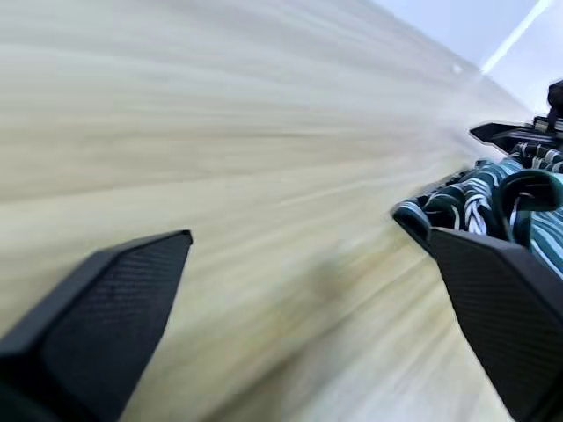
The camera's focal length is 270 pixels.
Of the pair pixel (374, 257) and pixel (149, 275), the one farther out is pixel (374, 257).
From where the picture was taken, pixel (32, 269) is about 9 cm away.
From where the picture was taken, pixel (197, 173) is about 14 cm away.
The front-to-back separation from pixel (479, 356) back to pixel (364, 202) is 12 cm.
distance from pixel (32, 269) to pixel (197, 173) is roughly 7 cm
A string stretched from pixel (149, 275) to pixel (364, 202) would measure 15 cm.
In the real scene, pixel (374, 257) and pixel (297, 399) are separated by 9 cm, point to point.
